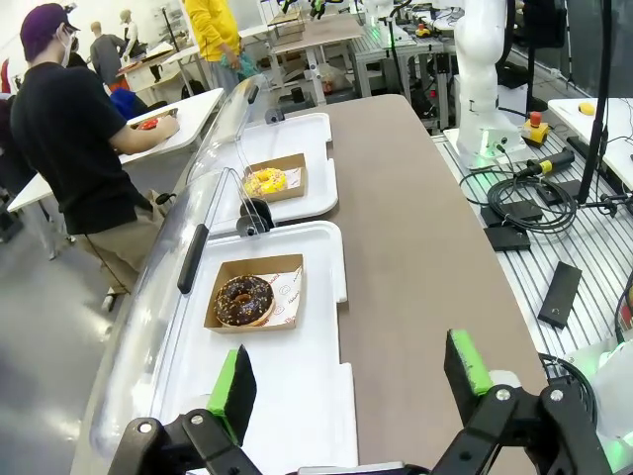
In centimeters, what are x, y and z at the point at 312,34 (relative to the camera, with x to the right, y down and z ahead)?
(-2.3, -140.6, 214.3)

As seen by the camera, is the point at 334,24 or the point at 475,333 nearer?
the point at 475,333

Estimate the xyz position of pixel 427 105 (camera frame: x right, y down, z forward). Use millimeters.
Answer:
(856, -1044, 2508)

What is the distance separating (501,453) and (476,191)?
0.687 metres

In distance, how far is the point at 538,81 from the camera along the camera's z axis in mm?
3033

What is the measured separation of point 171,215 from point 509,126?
35.58 inches

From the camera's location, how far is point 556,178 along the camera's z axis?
32.12 inches

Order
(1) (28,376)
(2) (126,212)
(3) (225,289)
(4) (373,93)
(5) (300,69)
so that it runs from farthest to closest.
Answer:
(5) (300,69) → (4) (373,93) → (1) (28,376) → (2) (126,212) → (3) (225,289)

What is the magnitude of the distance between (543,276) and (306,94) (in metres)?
2.462

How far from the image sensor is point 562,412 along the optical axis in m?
0.081

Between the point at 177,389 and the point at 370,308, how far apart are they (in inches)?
12.02

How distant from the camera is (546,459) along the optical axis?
81mm

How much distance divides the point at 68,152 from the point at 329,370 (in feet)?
2.922

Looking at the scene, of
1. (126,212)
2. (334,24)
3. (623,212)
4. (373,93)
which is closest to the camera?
(623,212)

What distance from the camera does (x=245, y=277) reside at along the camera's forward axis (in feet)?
1.818

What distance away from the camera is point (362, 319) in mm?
495

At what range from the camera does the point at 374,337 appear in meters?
0.470

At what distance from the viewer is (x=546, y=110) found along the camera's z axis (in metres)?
2.551

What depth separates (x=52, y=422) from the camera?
1.361 m

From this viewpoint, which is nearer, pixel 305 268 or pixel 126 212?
pixel 305 268

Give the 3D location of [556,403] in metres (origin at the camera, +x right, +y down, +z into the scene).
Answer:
(0.075, 0.050, 0.085)

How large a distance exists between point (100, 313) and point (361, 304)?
198.4 cm
